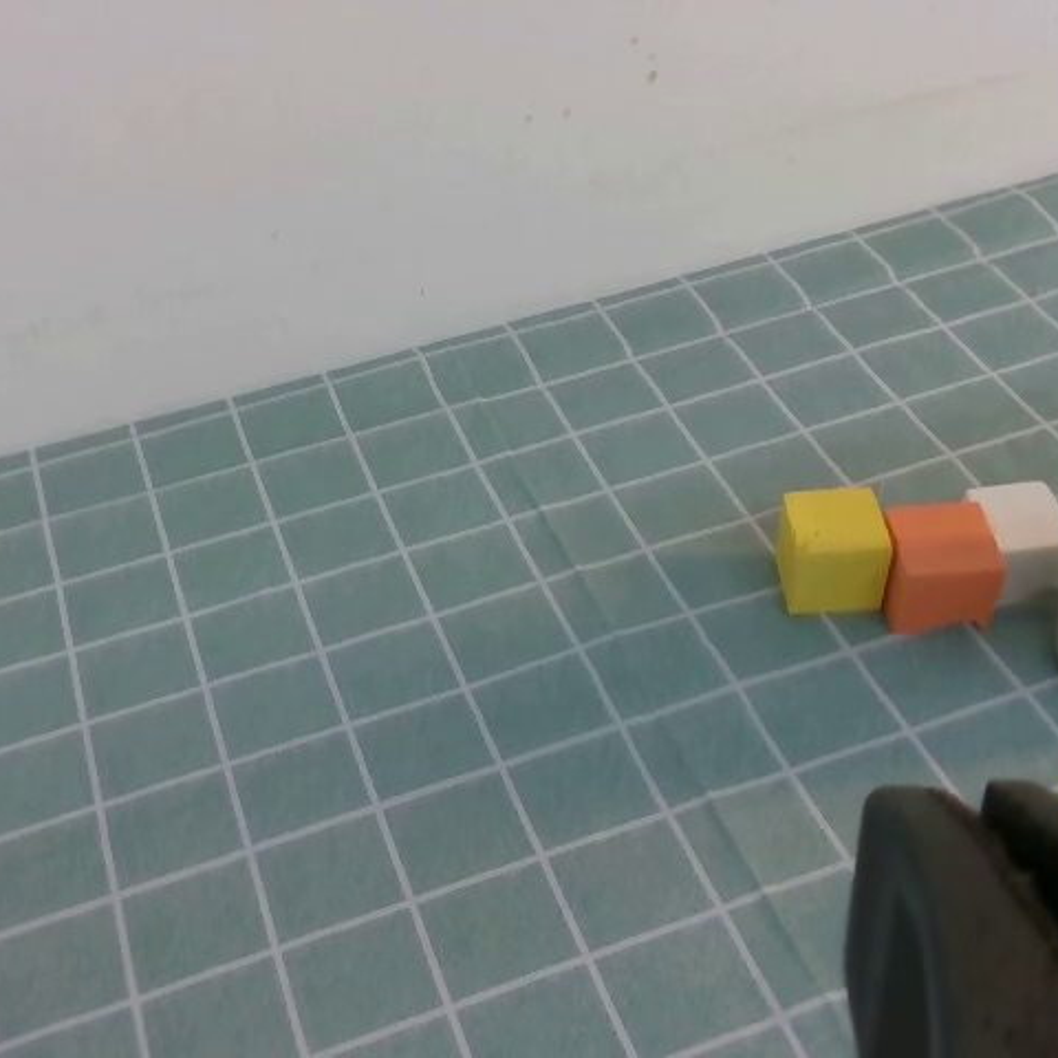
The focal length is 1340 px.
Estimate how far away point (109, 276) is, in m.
0.60
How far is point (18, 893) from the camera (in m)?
0.47
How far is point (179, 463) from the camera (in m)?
0.63
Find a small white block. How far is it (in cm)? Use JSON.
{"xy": [1028, 519], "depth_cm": 52.5}
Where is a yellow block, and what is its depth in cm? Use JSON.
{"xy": [832, 549], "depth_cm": 51.2}
